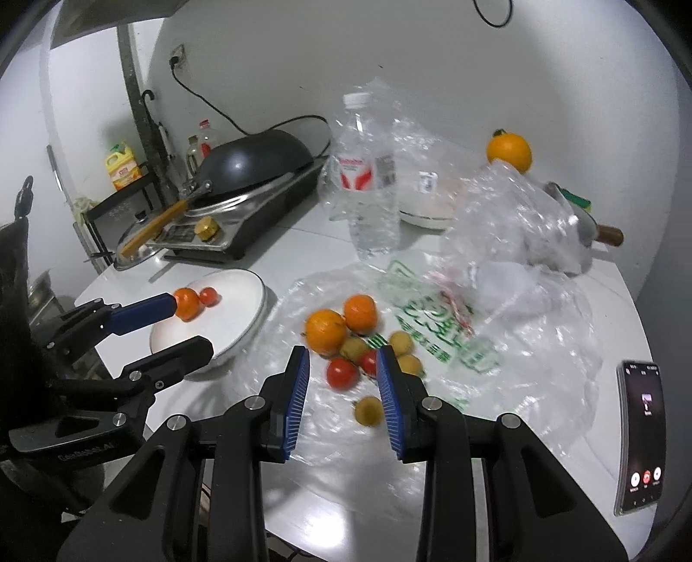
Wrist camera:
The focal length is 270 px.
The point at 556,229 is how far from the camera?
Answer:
17.6 cm.
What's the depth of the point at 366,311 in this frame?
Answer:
26.1 cm.
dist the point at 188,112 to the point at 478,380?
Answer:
116.7 cm.
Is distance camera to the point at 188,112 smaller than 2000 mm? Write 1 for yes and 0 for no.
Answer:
1
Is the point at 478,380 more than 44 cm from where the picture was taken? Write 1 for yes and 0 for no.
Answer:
0
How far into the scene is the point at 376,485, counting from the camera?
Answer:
15.8 cm.
